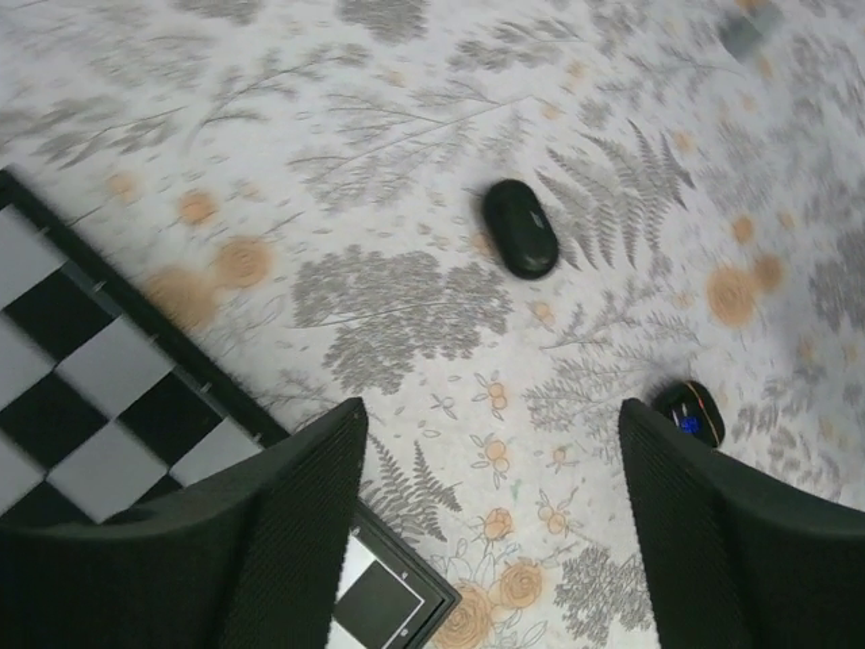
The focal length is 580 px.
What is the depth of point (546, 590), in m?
0.356
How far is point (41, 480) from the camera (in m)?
0.264
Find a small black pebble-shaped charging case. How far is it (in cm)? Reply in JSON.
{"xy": [523, 235], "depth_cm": 35.9}
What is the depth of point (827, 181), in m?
0.482
